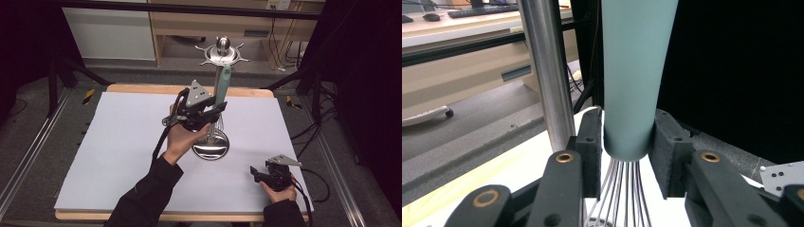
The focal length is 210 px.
1. distance camera the pole at pixel (x=546, y=71)
(in meters) Format: JSON
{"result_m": 0.128}
2. The surface at (x=498, y=109) is further than the surface at (x=493, y=34) by how much (meters)? Format: JSON
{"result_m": 0.598}
3. Quick sanity check: the green handle at pixel (x=631, y=76) more than 0.03m out from the camera? Format: JSON
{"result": true}
4. I need to know if the surface at (x=488, y=126) is closer than 4m to the camera. Format: JSON
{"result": true}
5. What's the distance to the surface at (x=722, y=15) from the camera position (meters)? Format: JSON
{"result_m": 0.911}
6. Does the surface at (x=490, y=30) lie beyond 0.57m of the camera? Format: JSON
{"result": true}
7. Does the surface at (x=536, y=146) sit beyond the 0.21m mark from the camera? Format: JSON
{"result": true}
8. If I'm looking through this camera, how far away is the surface at (x=421, y=22) (meters)? Format: JSON
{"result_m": 1.110}
